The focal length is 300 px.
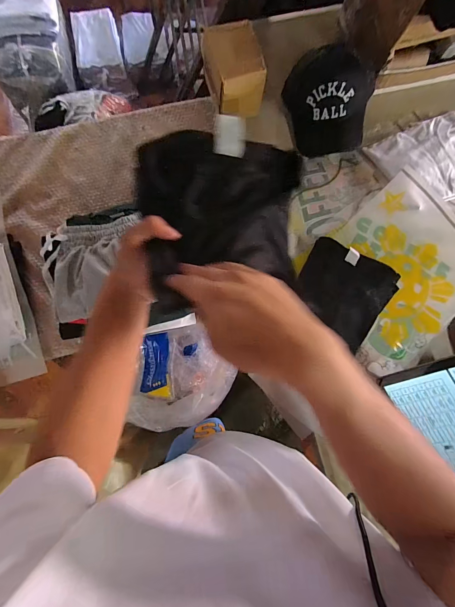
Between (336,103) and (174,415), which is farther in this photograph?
(174,415)

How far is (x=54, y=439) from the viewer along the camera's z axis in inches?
11.78

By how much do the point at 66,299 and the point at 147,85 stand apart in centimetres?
163.0

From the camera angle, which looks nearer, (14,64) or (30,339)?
(30,339)

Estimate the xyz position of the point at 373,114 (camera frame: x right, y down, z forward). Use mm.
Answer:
(396, -514, 813)

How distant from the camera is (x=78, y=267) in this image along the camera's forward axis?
0.55 m

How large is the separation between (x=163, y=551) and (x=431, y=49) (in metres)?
1.11

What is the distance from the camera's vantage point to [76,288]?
541mm

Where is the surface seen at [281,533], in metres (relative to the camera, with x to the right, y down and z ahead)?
(0.052, 0.223, 0.291)

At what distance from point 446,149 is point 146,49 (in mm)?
1549

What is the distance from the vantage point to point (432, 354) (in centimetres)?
71.2

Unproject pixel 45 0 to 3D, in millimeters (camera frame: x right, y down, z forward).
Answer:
(-772, -1289, 1273)

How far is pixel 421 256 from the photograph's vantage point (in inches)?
27.44

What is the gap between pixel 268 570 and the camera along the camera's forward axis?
251 mm

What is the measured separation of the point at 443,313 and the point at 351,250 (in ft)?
0.83

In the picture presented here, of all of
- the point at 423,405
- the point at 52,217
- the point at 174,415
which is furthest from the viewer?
the point at 174,415

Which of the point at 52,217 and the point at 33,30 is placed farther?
the point at 33,30

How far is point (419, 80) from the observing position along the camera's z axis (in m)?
0.78

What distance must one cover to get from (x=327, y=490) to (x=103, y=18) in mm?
2061

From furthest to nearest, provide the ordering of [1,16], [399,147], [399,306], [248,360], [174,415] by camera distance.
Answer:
[1,16], [174,415], [399,147], [399,306], [248,360]

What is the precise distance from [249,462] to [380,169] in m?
0.72

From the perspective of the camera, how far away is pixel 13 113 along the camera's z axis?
157.2 centimetres

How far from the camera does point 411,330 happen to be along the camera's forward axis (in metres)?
0.69
